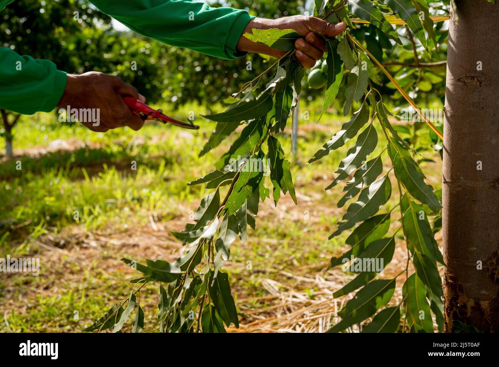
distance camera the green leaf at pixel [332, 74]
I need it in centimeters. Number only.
116.0
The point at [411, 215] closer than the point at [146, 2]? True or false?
true
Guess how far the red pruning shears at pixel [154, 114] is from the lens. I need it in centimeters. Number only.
122.6
